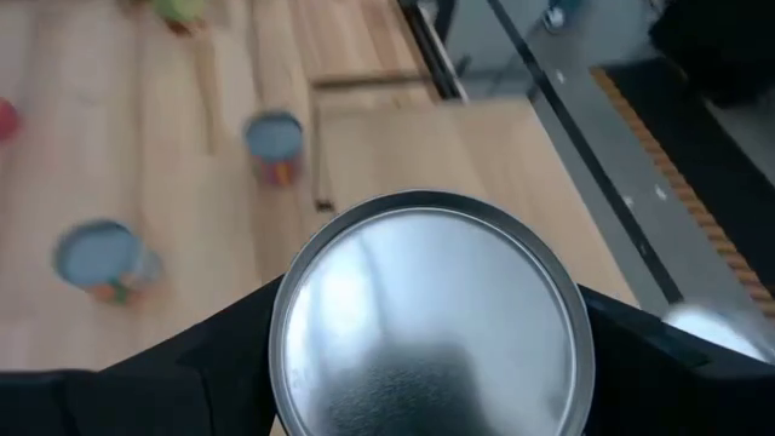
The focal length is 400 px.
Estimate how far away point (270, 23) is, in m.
0.596
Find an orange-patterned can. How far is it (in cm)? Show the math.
Location: (105, 262)
Edge pixels: (71, 230), (139, 294)
Size in the image = sqrt((139 - 71)^2 + (294 - 230)^2) = 93 px
Real size ≈ 8.0 cm
Depth = focal length * real size / size in the image = 400 * 8.0 / 93 = 34.4 cm
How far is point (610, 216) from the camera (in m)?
1.577
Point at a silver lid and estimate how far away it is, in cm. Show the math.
Location: (431, 338)
Edge pixels: (274, 313), (585, 313)
Size in the image = 585 - 274 = 311 px
Real size ≈ 6.7 cm
Depth = focal length * real size / size in the image = 400 * 6.7 / 311 = 8.6 cm
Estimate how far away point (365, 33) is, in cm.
61.4
